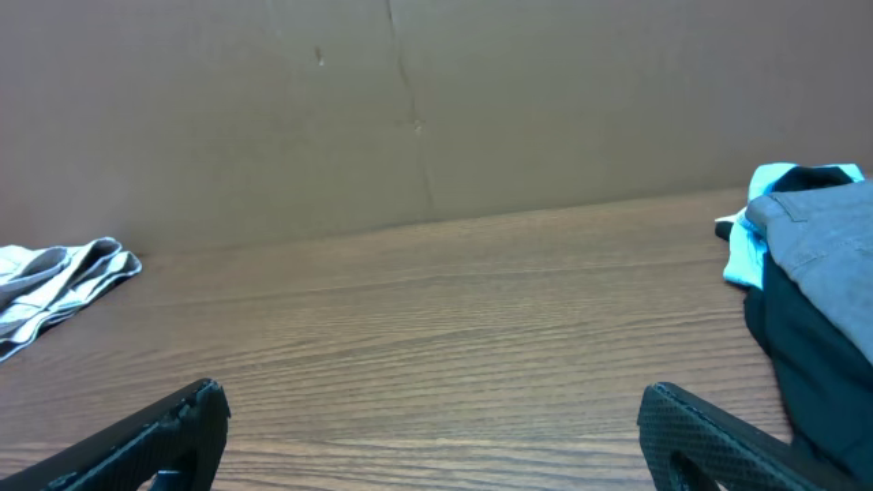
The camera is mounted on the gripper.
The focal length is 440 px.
Q1. How far would my fingertips travel in a straight line to get to the grey cloth at (813, 224)? Tell me briefly.
A1. About 42.8cm.

Q2. What distance separates the fabric at (823, 367) from the camera? Tell me briefly.
A2. About 26.9cm from the camera.

Q3. What is the lateral distance, with direction, from the gripper tips to the fabric at (823, 367)? Tell me briefly.
A3. I'd say 23.9cm to the right.

